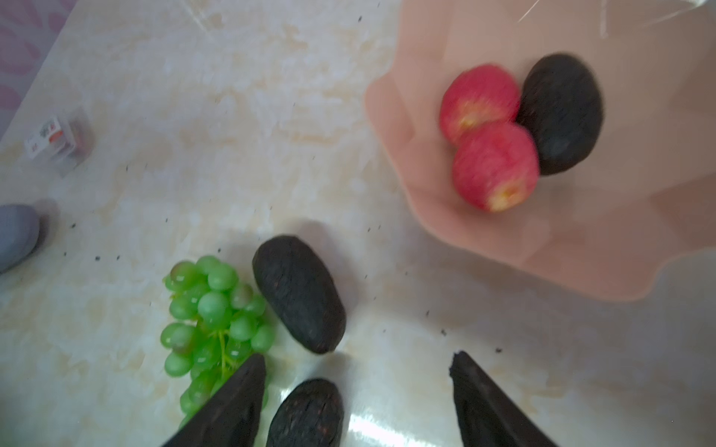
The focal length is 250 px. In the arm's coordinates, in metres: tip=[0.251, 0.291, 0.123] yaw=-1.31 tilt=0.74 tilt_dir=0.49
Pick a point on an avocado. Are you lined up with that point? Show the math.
Avocado: at (560, 114)
Spot straight below the gripper: (381, 326)
Offset right in the picture: about 0.126 m
Offset up in the picture: about 0.131 m
Picture right, in the arm's axes = (cos(yaw), sin(yaw)) = (cos(-1.31), sin(-1.31)) = (0.258, -0.966)
Picture up, in the arm's axes = (-sin(yaw), cos(yaw)) = (0.966, 0.258)
Move = offset right * picture right + offset up * picture up = 0.126 * (0.258, -0.966) + 0.131 * (0.966, 0.258) = (0.159, -0.088) m
New position = tip + move = (0.251, 0.291) + (0.159, -0.088) = (0.410, 0.203) m
Length of the move = sqrt(0.159^2 + (-0.088)^2) = 0.182 m
Lined up (within 0.02 m)? 0.182 >= 0.02, so no
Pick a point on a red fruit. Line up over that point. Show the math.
Red fruit: at (496, 163)
Spot straight below the gripper: (381, 326)
Offset right in the picture: about 0.080 m
Offset up in the picture: about 0.098 m
Picture right, in the arm's axes = (cos(yaw), sin(yaw)) = (cos(-1.31), sin(-1.31)) = (0.258, -0.966)
Picture up, in the arm's axes = (-sin(yaw), cos(yaw)) = (0.966, 0.258)
Move = offset right * picture right + offset up * picture up = 0.080 * (0.258, -0.966) + 0.098 * (0.966, 0.258) = (0.115, -0.052) m
New position = tip + move = (0.251, 0.291) + (0.115, -0.052) = (0.366, 0.239) m
Length of the move = sqrt(0.115^2 + (-0.052)^2) = 0.126 m
Lined up already (within 0.02 m)? 0.126 >= 0.02, so no
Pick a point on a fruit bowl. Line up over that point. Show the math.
Fruit bowl: at (610, 218)
Spot straight below the gripper: (381, 326)
Offset right in the picture: about 0.159 m
Offset up in the picture: about 0.071 m
Picture right, in the arm's axes = (cos(yaw), sin(yaw)) = (cos(-1.31), sin(-1.31)) = (0.258, -0.966)
Picture up, in the arm's axes = (-sin(yaw), cos(yaw)) = (0.966, 0.258)
Move = offset right * picture right + offset up * picture up = 0.159 * (0.258, -0.966) + 0.071 * (0.966, 0.258) = (0.110, -0.135) m
New position = tip + move = (0.251, 0.291) + (0.110, -0.135) = (0.361, 0.156) m
Length of the move = sqrt(0.110^2 + (-0.135)^2) = 0.174 m
Lined up already (within 0.02 m)? 0.174 >= 0.02, so no
